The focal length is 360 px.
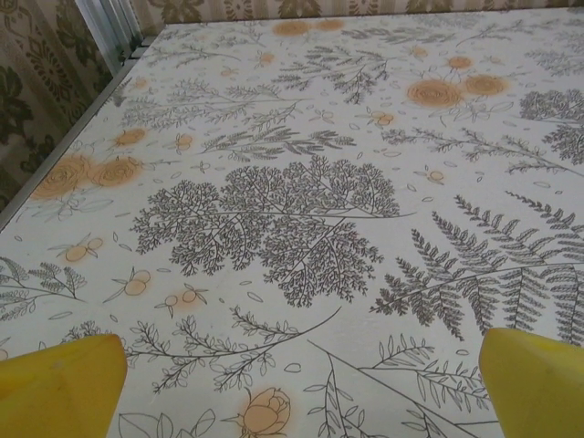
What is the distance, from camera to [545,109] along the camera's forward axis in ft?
0.825

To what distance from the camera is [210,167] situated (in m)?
0.239

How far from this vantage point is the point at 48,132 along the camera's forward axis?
34.3cm

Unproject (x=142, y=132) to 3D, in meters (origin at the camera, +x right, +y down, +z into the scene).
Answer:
(-0.117, -0.067, 0.272)

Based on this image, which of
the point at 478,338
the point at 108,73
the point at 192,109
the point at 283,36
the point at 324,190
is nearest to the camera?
the point at 478,338

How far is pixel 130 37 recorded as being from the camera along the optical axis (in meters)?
0.425

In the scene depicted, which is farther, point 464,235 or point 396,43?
point 396,43

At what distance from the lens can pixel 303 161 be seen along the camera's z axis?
23.6 centimetres

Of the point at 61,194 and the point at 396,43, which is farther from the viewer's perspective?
the point at 396,43

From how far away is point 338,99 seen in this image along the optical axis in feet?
0.917

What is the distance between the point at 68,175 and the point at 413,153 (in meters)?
0.237

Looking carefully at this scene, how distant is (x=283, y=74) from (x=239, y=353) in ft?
0.800

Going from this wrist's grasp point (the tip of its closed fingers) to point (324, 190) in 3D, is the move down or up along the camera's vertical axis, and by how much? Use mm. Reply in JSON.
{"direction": "up", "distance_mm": 52}

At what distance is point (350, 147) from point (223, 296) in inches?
5.16

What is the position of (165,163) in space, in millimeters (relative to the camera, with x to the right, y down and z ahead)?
(-90, -39, 246)

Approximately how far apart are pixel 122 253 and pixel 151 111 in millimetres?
143

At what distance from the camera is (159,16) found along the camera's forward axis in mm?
420

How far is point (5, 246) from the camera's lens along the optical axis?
20.9 centimetres

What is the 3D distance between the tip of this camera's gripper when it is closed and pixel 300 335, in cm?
6.9

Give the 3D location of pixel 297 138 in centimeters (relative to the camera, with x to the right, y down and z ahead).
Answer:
(0.1, -5.8, 25.3)

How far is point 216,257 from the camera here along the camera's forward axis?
0.192m

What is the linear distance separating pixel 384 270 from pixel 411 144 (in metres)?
0.102

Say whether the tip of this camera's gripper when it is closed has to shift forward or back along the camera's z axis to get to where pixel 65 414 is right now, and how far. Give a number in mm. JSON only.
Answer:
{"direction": "back", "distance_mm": 21}

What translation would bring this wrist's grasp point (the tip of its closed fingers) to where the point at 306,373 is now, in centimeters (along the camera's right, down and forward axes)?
(0.3, 3.1, 5.6)

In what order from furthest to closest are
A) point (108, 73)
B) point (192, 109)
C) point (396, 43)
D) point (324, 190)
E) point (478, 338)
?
point (108, 73) → point (396, 43) → point (192, 109) → point (324, 190) → point (478, 338)

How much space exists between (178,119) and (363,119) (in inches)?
5.66
